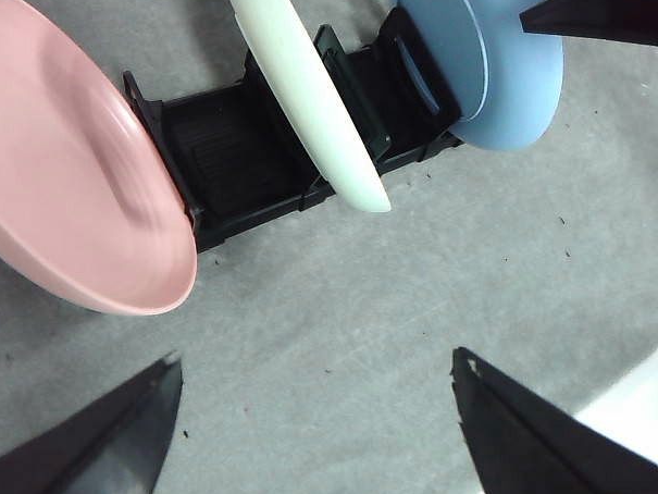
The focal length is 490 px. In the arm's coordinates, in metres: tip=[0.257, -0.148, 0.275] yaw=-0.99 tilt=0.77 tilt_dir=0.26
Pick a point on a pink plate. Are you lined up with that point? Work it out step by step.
Pink plate: at (66, 164)
Where the gripper would land if lowered vertically: (216, 413)
Offset right in the image ≈ -0.108 m
Offset up in the image ≈ 0.142 m
Image right, in the arm's axes = (cos(yaw), sin(yaw)) = (cos(-0.99), sin(-0.99)) = (0.549, -0.836)
Image up, in the arm's axes = (-sin(yaw), cos(yaw)) = (0.836, 0.549)
Move = offset right * image right + offset up * image up = -0.108 * (0.549, -0.836) + 0.142 * (0.836, 0.549) = (0.059, 0.168) m
Target = tip + move = (0.257, -0.148) + (0.059, 0.168) = (0.316, 0.020) m
Distance to move = sqrt(0.059^2 + 0.168^2) = 0.178 m
Lined up (within 0.02 m)? 0.178 >= 0.02, so no
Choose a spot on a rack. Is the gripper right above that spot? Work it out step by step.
Rack: at (240, 160)
Where the gripper would land if lowered vertically: (216, 413)
Offset right in the image ≈ 0.005 m
Offset up in the image ≈ 0.195 m
Image right, in the arm's axes = (cos(yaw), sin(yaw)) = (cos(-0.99), sin(-0.99)) = (0.549, -0.836)
Image up, in the arm's axes = (-sin(yaw), cos(yaw)) = (0.836, 0.549)
Move = offset right * image right + offset up * image up = 0.005 * (0.549, -0.836) + 0.195 * (0.836, 0.549) = (0.166, 0.103) m
Target = tip + move = (0.257, -0.148) + (0.166, 0.103) = (0.423, -0.045) m
Distance to move = sqrt(0.166^2 + 0.103^2) = 0.195 m
Lined up (within 0.02 m)? 0.195 >= 0.02, so no
